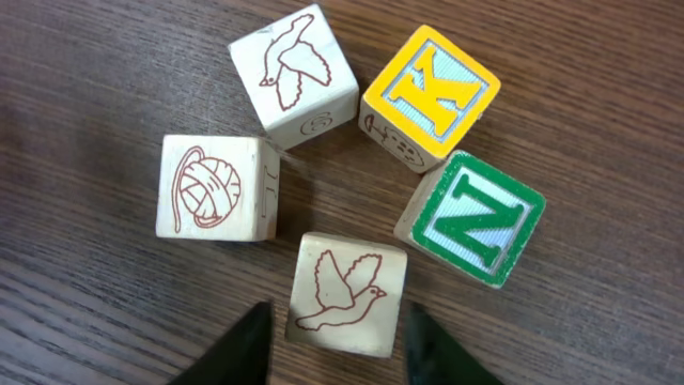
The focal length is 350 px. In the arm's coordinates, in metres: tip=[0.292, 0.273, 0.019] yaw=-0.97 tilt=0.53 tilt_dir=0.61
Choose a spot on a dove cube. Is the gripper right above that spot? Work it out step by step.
Dove cube: at (289, 58)
Spot straight below the gripper: (337, 319)
Gap right in the picture ≈ -0.015 m
Gap up in the picture ≈ 0.073 m
Picture right, in the arm's axes = (cos(yaw), sin(yaw)) = (cos(-0.97), sin(-0.97)) = (0.565, -0.825)
Picture up, in the arm's axes = (-sin(yaw), cos(yaw)) = (0.825, 0.565)
Move = gap right × picture right + gap up × picture up = -0.015 × (0.565, -0.825) + 0.073 × (0.825, 0.565) = (0.052, 0.054) m
Goal = tip + move = (0.292, 0.273) + (0.052, 0.054) = (0.344, 0.327) m
Distance to move = √(0.052² + 0.054²) = 0.075 m
Lined up (within 0.02 m)? 0.075 ≥ 0.02, so no
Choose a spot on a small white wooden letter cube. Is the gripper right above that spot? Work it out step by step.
Small white wooden letter cube: at (347, 288)
Spot straight below the gripper: (337, 319)
Gap right in the picture ≈ 0.002 m
Gap up in the picture ≈ 0.008 m
Picture right, in the arm's axes = (cos(yaw), sin(yaw)) = (cos(-0.97), sin(-0.97)) = (0.565, -0.825)
Picture up, in the arm's axes = (-sin(yaw), cos(yaw)) = (0.825, 0.565)
Move = gap right × picture right + gap up × picture up = 0.002 × (0.565, -0.825) + 0.008 × (0.825, 0.565) = (0.008, 0.003) m
Goal = tip + move = (0.292, 0.273) + (0.008, 0.003) = (0.300, 0.276) m
Distance to move = √(0.008² + 0.003²) = 0.009 m
Lined up (within 0.02 m)? 0.009 < 0.02, so yes
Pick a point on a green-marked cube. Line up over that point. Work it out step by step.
Green-marked cube: at (471, 215)
Spot straight below the gripper: (337, 319)
Gap right in the picture ≈ 0.036 m
Gap up in the picture ≈ 0.028 m
Picture right, in the arm's axes = (cos(yaw), sin(yaw)) = (cos(-0.97), sin(-0.97)) = (0.565, -0.825)
Picture up, in the arm's axes = (-sin(yaw), cos(yaw)) = (0.825, 0.565)
Move = gap right × picture right + gap up × picture up = 0.036 × (0.565, -0.825) + 0.028 × (0.825, 0.565) = (0.043, -0.014) m
Goal = tip + move = (0.292, 0.273) + (0.043, -0.014) = (0.335, 0.259) m
Distance to move = √(0.043² + (-0.014)²) = 0.045 m
Lined up to begin with (within 0.02 m)? 0.045 ≥ 0.02, so no
